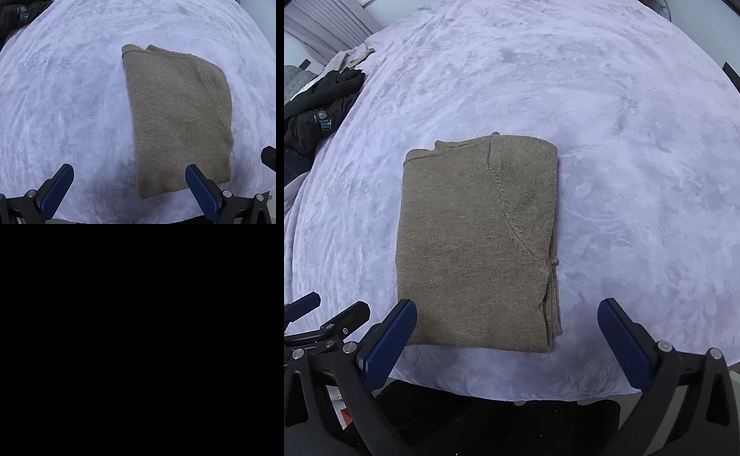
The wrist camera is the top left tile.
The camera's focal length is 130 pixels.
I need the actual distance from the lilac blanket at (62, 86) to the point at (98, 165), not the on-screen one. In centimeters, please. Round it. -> 22 centimeters
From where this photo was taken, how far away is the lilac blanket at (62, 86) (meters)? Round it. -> 0.32 meters
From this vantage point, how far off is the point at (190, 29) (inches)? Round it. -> 15 inches
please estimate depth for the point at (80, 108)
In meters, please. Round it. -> 0.30 meters
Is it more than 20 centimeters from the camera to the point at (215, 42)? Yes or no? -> yes
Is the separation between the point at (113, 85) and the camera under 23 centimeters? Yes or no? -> no
